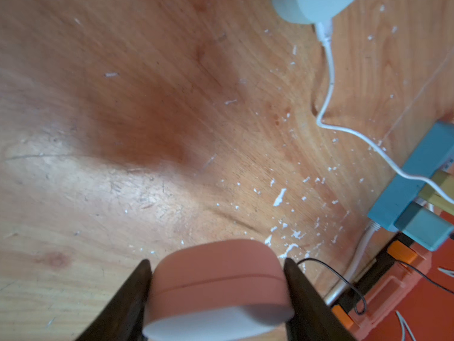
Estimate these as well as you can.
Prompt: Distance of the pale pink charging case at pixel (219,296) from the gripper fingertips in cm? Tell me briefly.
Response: The gap is 3.1 centimeters.

